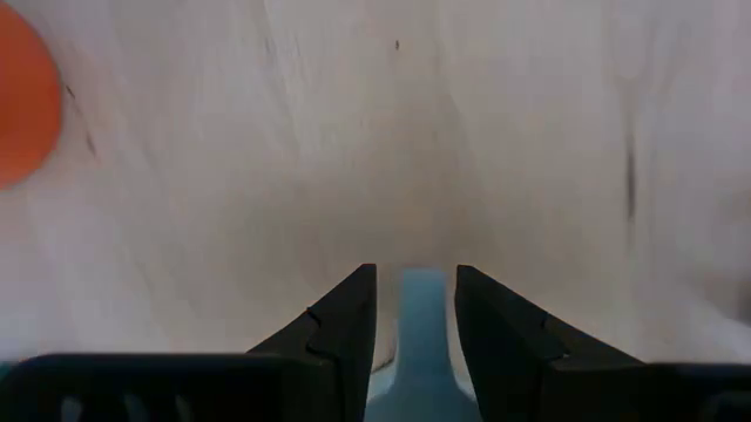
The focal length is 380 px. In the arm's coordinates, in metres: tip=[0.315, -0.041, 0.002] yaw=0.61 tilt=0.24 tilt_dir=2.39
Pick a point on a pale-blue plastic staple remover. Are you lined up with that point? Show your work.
Pale-blue plastic staple remover: at (419, 334)
Going straight down, the gripper lands at: (412, 270)
Offset right in the picture ~ 0.002 m
Offset up in the picture ~ -0.021 m
Picture right, in the arm's axes = (cos(yaw), sin(yaw)) = (cos(0.61), sin(0.61)) = (0.820, 0.573)
Picture up, in the arm's axes = (-sin(yaw), cos(yaw)) = (-0.573, 0.820)
Move = offset right * picture right + offset up * picture up = 0.002 * (0.820, 0.573) + (-0.021) * (-0.573, 0.820) = (0.014, -0.016) m
Target = tip + move = (0.315, -0.041) + (0.014, -0.016) = (0.329, -0.057) m
Distance to move = sqrt(0.014**2 + (-0.016)**2) = 0.021 m
Lined up (within 0.02 m)? 0.021 >= 0.02, so no
